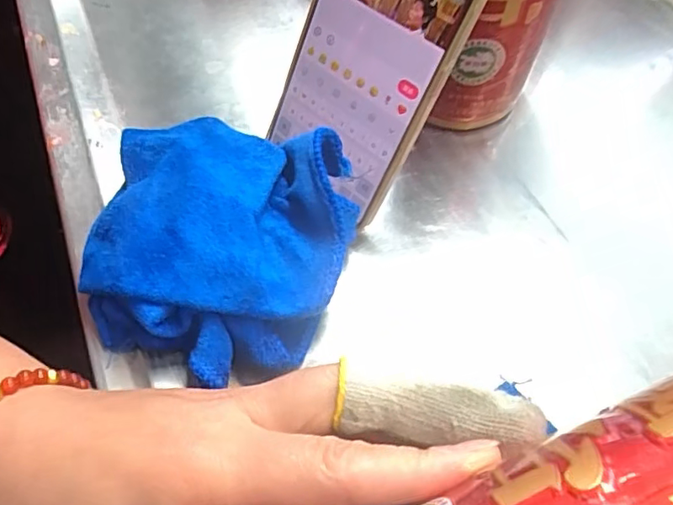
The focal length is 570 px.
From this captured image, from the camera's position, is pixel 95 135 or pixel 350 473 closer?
pixel 350 473

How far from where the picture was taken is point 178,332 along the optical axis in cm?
24.1

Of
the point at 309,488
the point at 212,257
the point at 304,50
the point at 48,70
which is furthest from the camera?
the point at 48,70

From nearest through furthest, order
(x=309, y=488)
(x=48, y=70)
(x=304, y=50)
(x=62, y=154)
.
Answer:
(x=309, y=488), (x=304, y=50), (x=62, y=154), (x=48, y=70)

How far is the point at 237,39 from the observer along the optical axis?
0.38 meters

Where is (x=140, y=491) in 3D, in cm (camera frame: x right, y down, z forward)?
(-5.4, 6.5, 15.2)

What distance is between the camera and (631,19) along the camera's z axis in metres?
0.37

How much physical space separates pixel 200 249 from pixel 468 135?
0.599 feet

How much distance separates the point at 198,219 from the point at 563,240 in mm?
184

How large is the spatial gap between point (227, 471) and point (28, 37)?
1.158ft

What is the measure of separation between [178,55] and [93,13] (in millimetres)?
85

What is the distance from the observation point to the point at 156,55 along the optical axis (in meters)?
0.38

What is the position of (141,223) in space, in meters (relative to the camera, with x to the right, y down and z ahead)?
(-0.087, -0.013, 0.249)

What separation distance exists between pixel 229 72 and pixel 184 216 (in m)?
0.16

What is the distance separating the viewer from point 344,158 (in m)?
0.28

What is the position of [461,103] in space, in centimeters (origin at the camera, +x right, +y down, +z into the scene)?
(6.7, -8.0, 31.4)

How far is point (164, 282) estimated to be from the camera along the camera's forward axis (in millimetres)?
234

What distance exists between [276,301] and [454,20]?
135mm

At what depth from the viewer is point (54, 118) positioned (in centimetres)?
33.9

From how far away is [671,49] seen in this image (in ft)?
1.18

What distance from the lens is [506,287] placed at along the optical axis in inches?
11.87

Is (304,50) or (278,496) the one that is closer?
(278,496)

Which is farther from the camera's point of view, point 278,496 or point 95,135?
point 95,135
